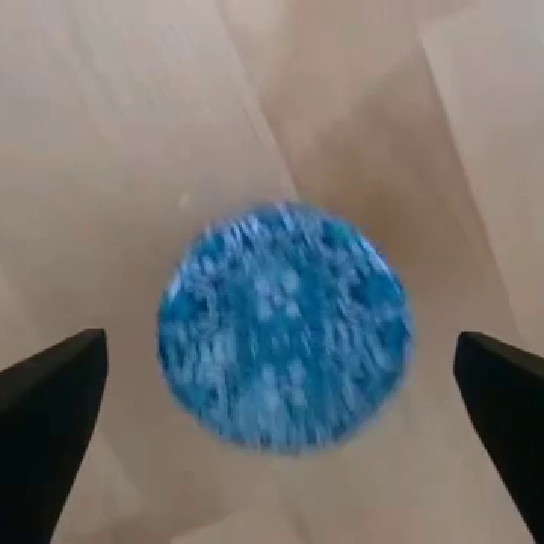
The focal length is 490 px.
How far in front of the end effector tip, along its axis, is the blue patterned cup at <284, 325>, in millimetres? 7 mm
